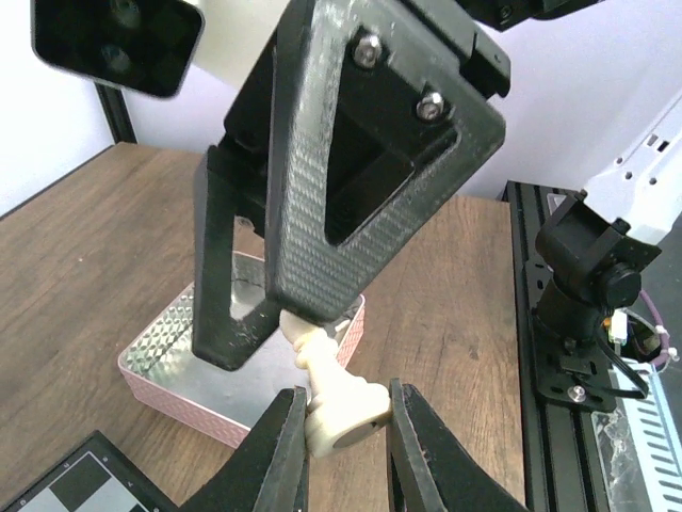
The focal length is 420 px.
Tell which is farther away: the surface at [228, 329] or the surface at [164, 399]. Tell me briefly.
The more distant is the surface at [164, 399].

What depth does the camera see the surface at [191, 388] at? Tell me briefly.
It's about 38.8 cm away.

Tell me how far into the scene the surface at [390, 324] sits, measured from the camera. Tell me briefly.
That's 45.7 cm.

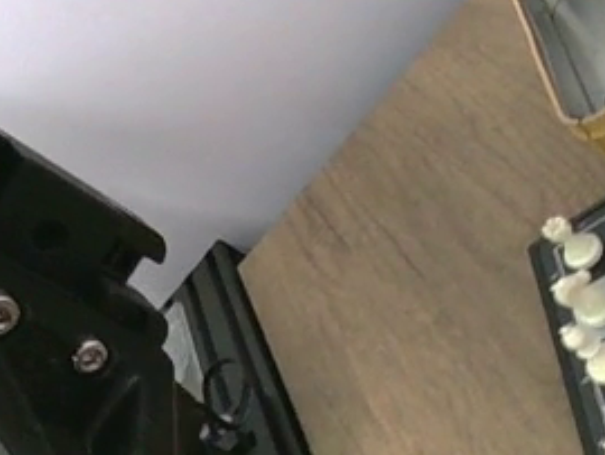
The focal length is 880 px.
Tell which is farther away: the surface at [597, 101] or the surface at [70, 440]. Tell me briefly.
The more distant is the surface at [597, 101].

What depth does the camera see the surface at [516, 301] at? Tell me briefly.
It's about 47.4 cm away.

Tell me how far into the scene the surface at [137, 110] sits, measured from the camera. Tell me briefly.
That's 70.9 cm.

